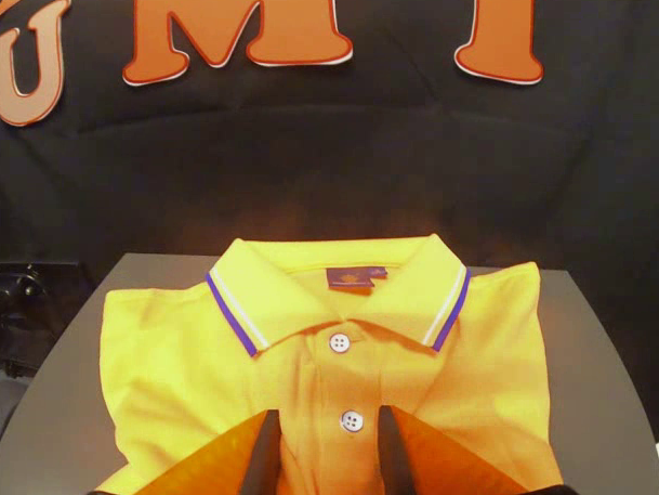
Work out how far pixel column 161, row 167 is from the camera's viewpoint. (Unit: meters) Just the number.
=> 0.604
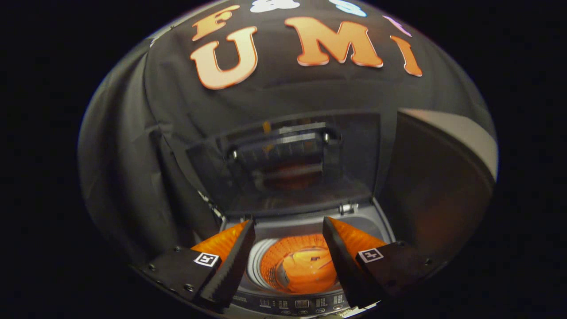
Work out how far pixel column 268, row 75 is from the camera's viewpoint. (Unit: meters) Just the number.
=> 0.444
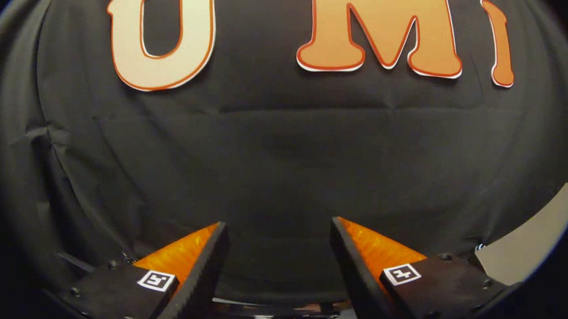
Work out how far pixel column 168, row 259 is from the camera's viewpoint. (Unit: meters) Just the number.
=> 0.092
